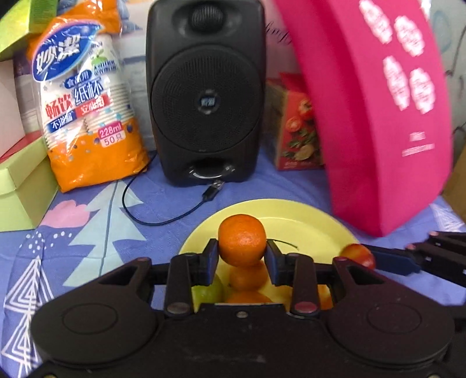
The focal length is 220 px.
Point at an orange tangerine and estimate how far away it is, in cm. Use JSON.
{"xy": [242, 243], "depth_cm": 13.4}
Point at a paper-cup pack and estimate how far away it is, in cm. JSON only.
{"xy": [84, 102], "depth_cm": 20.0}
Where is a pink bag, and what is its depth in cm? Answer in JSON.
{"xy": [376, 116], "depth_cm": 17.5}
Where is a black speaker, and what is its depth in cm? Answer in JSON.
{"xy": [205, 93], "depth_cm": 20.2}
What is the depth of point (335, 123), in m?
0.211
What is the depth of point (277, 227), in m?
0.230
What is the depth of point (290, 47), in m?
0.297
